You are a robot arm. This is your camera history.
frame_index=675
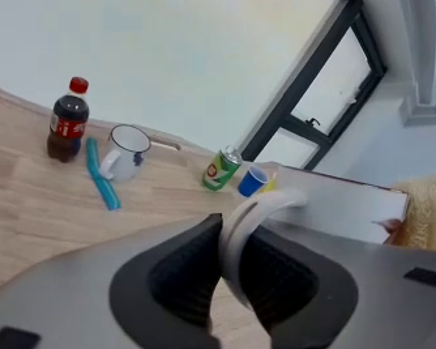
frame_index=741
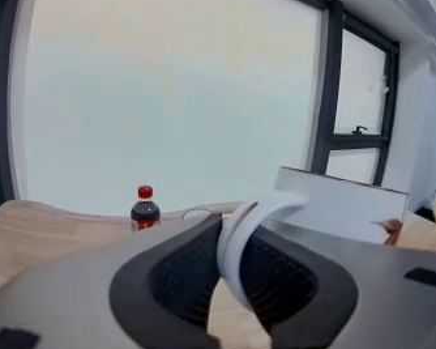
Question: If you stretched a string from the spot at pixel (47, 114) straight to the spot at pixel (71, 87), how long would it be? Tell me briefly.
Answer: Approximately 6 inches.

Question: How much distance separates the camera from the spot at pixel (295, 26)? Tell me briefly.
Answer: I'd estimate 34 inches.

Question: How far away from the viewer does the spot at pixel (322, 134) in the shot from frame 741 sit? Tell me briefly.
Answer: It's about 43 inches away.

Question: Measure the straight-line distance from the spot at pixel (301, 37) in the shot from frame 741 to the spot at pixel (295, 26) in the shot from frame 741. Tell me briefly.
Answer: Straight line: 3 inches.

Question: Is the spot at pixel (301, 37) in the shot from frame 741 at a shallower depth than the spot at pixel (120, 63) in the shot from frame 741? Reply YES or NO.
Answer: NO.

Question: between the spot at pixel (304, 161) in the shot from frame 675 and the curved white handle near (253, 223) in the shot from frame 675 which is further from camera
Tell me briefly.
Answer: The farther one is the spot at pixel (304, 161) in the shot from frame 675.

